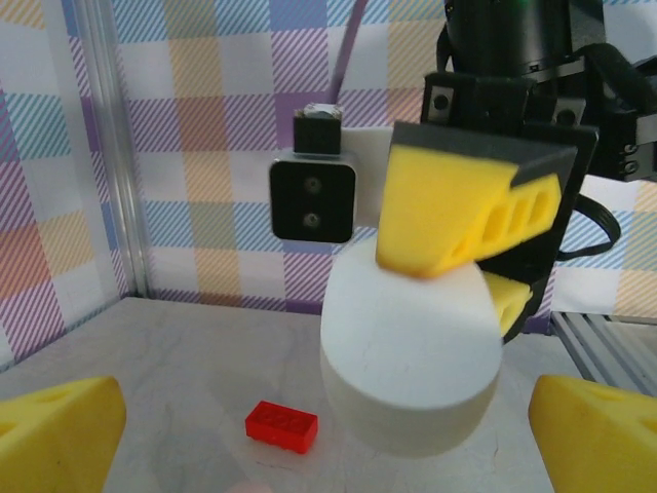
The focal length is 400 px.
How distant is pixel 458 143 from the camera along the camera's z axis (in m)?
0.120

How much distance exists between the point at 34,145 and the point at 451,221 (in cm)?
66.4

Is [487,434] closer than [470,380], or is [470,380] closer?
[470,380]

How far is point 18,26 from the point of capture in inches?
21.43

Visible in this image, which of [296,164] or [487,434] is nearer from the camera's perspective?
[296,164]

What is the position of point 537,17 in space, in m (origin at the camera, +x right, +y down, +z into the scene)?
(0.101, -0.108, 0.187)

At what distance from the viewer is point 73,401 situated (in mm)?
78

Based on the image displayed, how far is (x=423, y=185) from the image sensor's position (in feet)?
0.354

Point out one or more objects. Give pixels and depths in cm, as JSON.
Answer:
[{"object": "red brick", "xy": [279, 425], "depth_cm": 38.2}]

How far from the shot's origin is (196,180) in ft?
2.325

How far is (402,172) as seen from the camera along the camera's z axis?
11.1cm

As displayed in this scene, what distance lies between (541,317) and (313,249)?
0.383 m

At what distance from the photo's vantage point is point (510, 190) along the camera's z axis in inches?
4.07

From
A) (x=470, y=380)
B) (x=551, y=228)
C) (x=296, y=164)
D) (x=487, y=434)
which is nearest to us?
(x=470, y=380)

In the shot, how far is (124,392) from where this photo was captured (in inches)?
18.34

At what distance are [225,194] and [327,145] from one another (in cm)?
54.7

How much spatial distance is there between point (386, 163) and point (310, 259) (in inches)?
20.47

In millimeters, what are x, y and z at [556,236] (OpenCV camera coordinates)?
(84, -4, 144)
